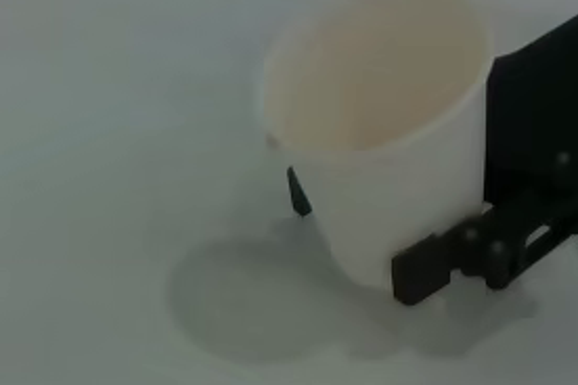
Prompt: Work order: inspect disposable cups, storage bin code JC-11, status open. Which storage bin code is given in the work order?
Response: Bin code JC-11

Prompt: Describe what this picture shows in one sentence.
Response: A black robotic gripper is holding a white cup over a pale surface, with shadows falling below it.

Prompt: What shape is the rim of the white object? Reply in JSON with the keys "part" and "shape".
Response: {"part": "rim", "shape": "round"}

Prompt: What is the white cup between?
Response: The white cup is between the black fingers of the gripper.

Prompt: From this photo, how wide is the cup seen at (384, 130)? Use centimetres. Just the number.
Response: 6.6

